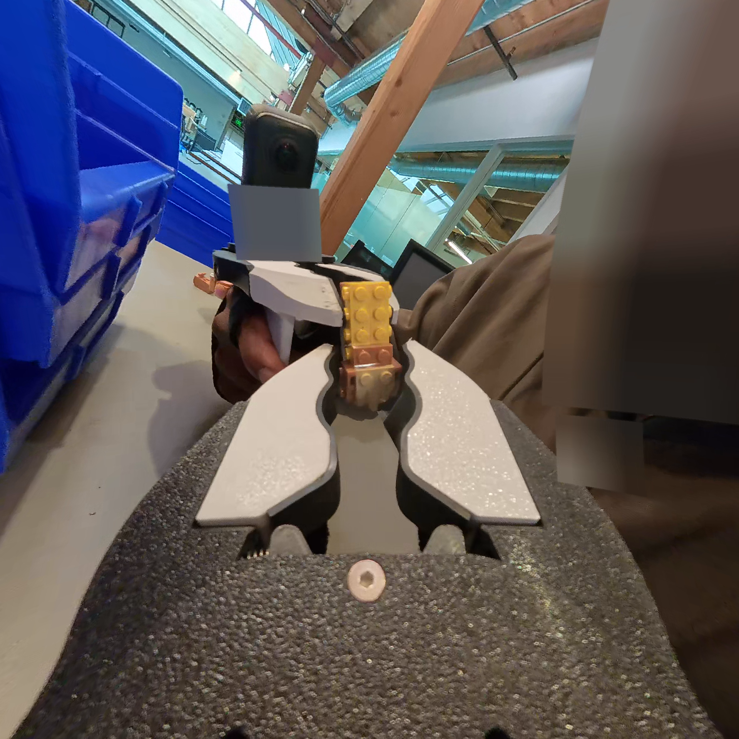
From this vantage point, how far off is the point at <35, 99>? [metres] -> 0.066
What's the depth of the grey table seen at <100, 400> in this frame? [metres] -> 0.191
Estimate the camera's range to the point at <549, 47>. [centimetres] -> 262.7
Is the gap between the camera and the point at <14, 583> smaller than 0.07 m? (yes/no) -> No.
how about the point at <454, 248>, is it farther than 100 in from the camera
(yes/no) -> Yes.
